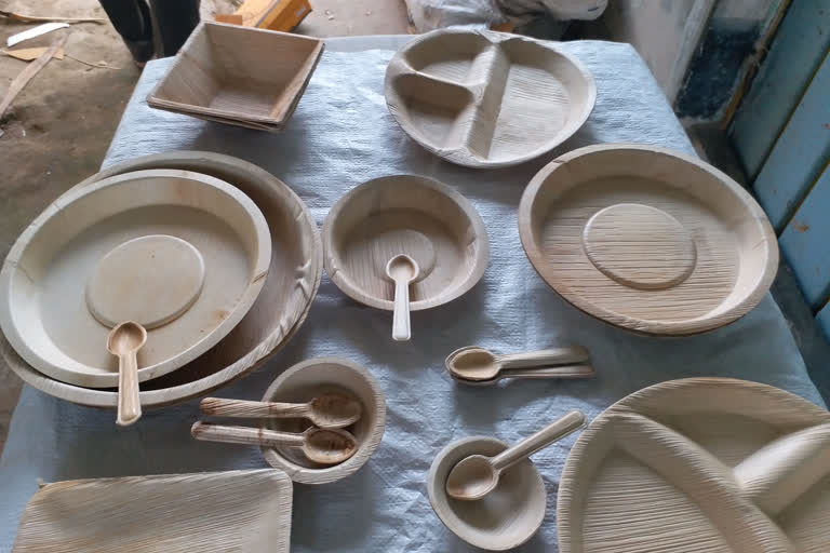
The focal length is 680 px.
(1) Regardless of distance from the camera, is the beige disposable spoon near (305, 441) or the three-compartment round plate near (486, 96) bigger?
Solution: the three-compartment round plate
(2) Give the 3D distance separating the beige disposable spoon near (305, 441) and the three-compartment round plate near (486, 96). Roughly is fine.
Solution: 501 millimetres
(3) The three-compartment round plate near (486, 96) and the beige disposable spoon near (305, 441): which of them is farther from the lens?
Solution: the three-compartment round plate
